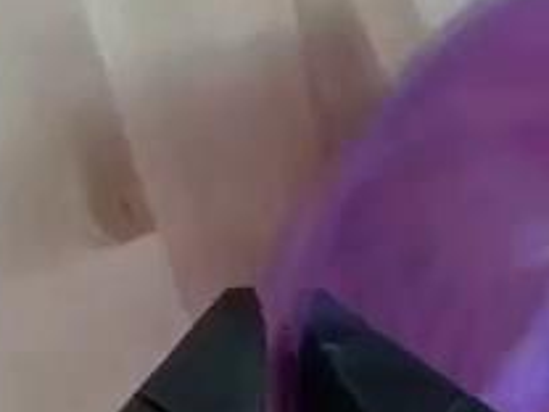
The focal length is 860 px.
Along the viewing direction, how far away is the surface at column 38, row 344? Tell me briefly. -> 13.1 cm or so.
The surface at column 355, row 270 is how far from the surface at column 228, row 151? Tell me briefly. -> About 2.8 cm, straight-line.
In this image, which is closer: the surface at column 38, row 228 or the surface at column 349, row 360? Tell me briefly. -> The surface at column 349, row 360 is in front.
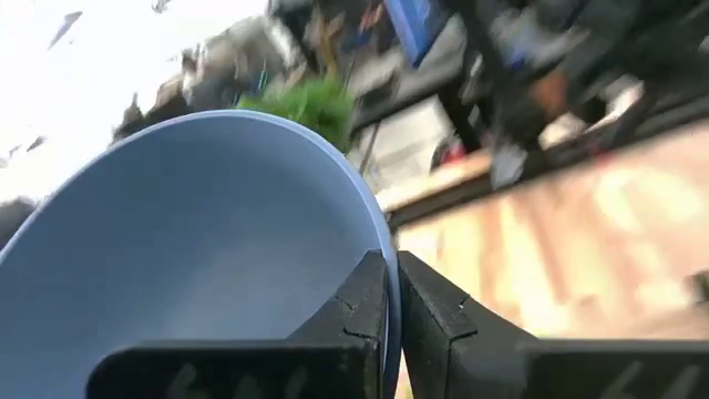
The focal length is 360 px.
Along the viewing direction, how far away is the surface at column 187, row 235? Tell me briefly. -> 17.1 cm or so.
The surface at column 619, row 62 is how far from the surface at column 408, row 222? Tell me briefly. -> About 59.5 cm, straight-line.
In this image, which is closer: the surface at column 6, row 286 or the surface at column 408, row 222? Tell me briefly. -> The surface at column 6, row 286 is in front.
